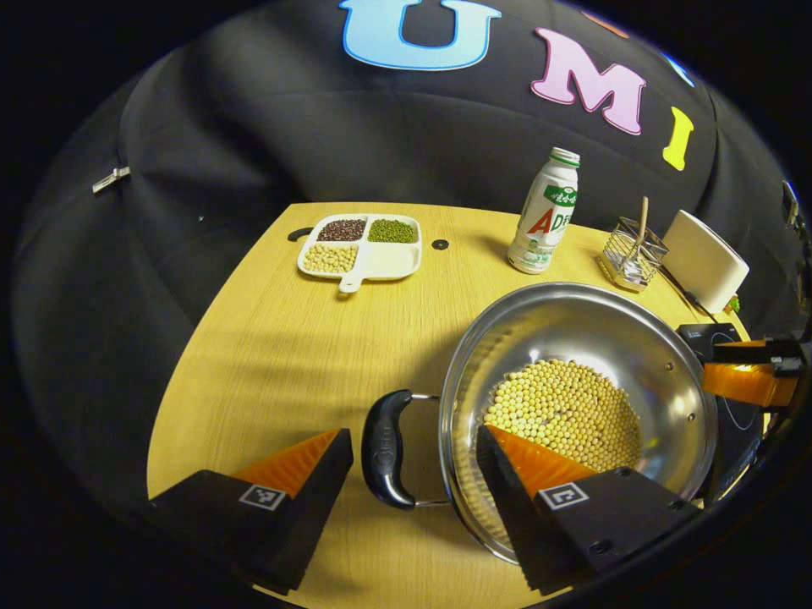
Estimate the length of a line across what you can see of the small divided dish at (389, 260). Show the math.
True span ≈ 16.5 cm
Edge pixels: (299, 253), (421, 253)
Span in pixels = 421 − 299 = 122 px
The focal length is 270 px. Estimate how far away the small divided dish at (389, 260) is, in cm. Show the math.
Depth = focal length × true span ÷ span in pixels = 270 × 16.5 ÷ 122 = 36.5 cm
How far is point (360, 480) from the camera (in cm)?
16.2
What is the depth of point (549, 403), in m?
0.21
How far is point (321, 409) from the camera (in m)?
0.20
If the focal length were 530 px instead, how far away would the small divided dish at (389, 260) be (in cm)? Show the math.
Depth = focal length × true span ÷ span in pixels = 530 × 16.5 ÷ 122 = 71.7 cm
